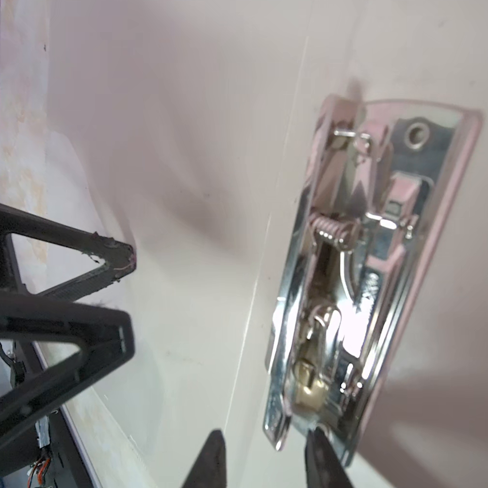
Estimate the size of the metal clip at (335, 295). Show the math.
True size ≈ 11.4 cm
Endpoints: (278, 450), (408, 100)
Size in pixels = √((408 - 278)² + (450 - 100)²) = 373 px
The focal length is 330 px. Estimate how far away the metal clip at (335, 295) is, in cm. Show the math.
Distance = focal length · true size / size in pixels = 330 · 11.4 / 373 = 10.1 cm
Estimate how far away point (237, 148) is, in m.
0.119
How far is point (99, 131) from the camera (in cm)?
19.8
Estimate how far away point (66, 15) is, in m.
0.217
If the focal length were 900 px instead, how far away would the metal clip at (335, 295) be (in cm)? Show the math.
Distance = focal length · true size / size in pixels = 900 · 11.4 / 373 = 27.5 cm
